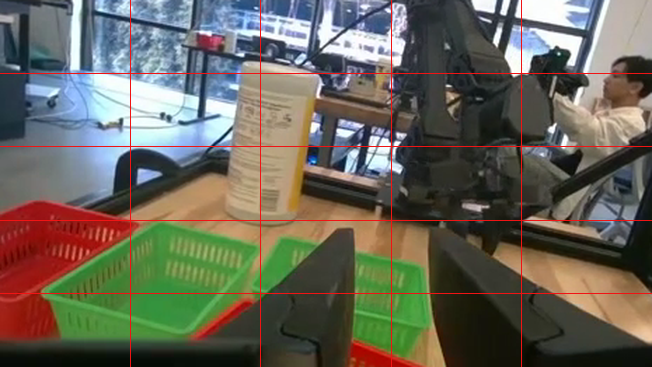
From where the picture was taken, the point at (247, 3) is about 4.39 m away.
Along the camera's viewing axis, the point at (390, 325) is 0.39 m out.
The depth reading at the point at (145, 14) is 4.60 m.
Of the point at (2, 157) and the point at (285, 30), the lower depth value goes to the point at (2, 157).
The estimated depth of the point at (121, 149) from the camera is 3.59 m.
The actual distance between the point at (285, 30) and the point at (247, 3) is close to 0.45 m.
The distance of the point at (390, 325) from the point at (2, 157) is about 3.40 m.
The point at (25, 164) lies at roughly 2.99 m from the camera.
